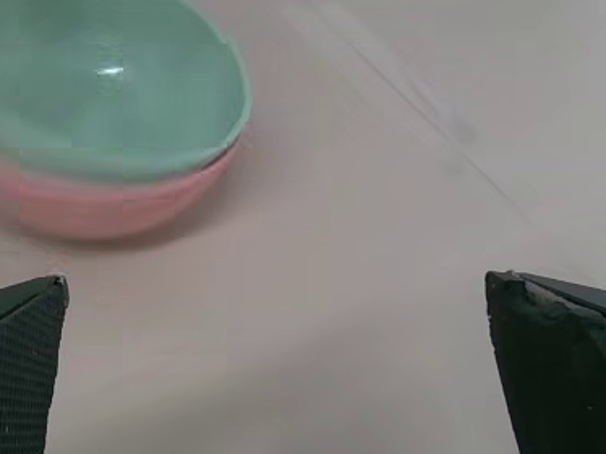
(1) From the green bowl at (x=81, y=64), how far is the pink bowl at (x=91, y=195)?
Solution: 10.9 cm
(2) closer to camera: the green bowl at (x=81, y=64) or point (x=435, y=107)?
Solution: the green bowl at (x=81, y=64)
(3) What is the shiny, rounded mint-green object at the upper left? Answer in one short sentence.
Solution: It is a bowl.
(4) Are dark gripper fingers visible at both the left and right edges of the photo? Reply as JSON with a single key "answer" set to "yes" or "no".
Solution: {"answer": "yes"}
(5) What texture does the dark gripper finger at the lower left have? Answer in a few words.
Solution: Fine ridged, grid-like texture
